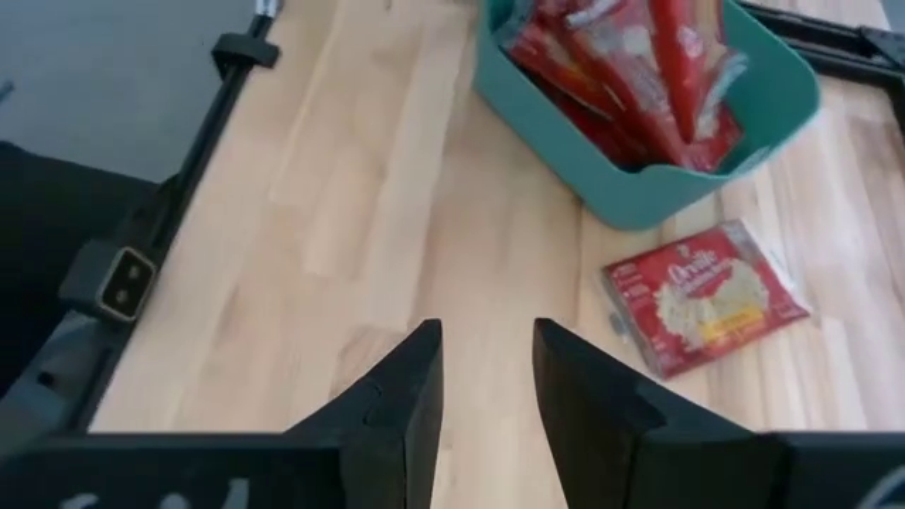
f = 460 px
(1) What's the minimum gripper opening that fits around the packet @ (702, 294)? [centimeters]
Solution: roughly 10.0 cm
(2) Report the depth value at the teal basket. [centimeters]
Solution: roughly 36.7 cm
